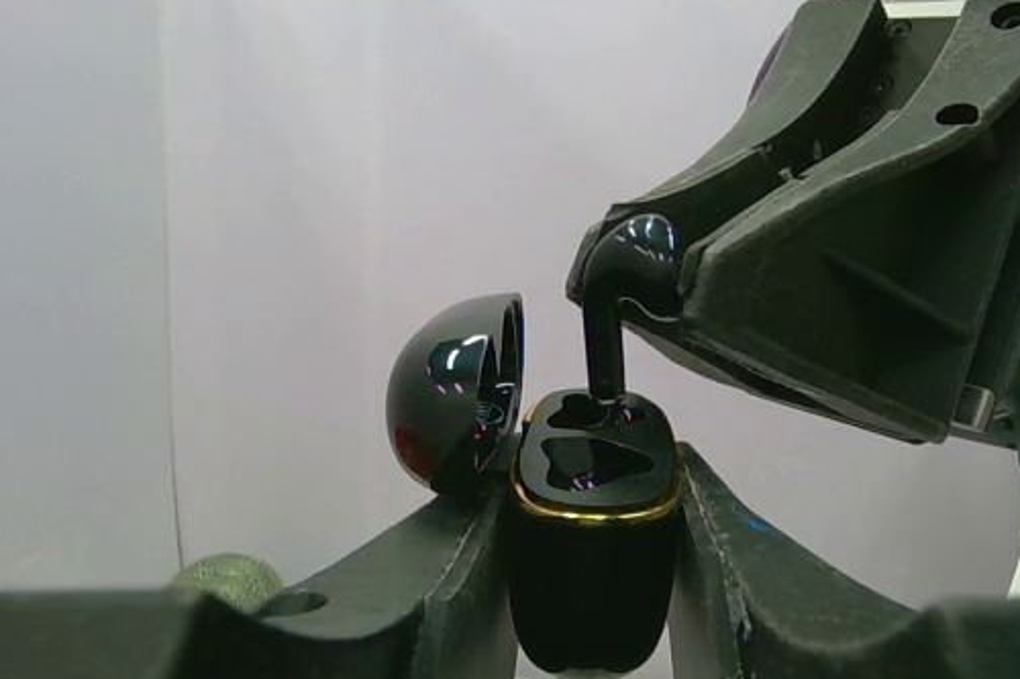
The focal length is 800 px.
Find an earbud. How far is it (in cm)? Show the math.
Location: (633, 264)
Edges: (582, 307), (680, 307)
Span in the image = 680 - 582 = 98 px
True span: about 1.7 cm
Distance from the camera = focal length * true span / span in the image = 800 * 1.7 / 98 = 13.9 cm
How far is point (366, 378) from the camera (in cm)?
81.4
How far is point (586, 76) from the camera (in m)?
0.707
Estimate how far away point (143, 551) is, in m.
0.862
